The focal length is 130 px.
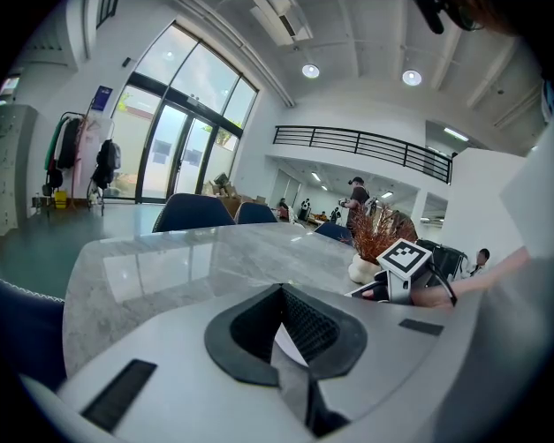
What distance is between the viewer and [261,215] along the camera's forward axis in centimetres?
98.6

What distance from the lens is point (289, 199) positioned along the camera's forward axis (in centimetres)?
760.2

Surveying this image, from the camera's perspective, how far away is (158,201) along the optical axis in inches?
106.31

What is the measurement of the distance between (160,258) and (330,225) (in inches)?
56.66

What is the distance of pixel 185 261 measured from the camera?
10.97 inches

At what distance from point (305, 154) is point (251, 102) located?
2804 mm

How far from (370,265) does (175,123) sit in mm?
4257

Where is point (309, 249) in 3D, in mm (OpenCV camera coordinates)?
(157, 135, 627)

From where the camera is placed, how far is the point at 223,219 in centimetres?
70.6

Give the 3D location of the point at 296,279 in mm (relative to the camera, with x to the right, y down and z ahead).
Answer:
(54, 161, 353)

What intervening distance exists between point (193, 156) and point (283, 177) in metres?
4.464

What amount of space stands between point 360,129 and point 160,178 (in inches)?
234.09

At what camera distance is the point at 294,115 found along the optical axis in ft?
14.750

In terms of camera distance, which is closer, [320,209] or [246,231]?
[246,231]

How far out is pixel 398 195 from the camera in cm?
429.5

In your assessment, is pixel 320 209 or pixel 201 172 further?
pixel 320 209

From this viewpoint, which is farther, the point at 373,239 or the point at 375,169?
the point at 375,169

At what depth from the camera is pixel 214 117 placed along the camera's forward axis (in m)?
3.042

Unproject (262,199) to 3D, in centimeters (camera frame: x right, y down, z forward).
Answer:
(-57.5, -88.1, 536.4)

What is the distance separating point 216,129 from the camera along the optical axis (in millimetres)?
3280

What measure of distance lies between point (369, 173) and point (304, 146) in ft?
7.593

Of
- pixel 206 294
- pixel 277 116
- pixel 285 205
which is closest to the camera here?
pixel 206 294

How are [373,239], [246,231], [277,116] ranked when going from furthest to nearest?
[277,116]
[246,231]
[373,239]
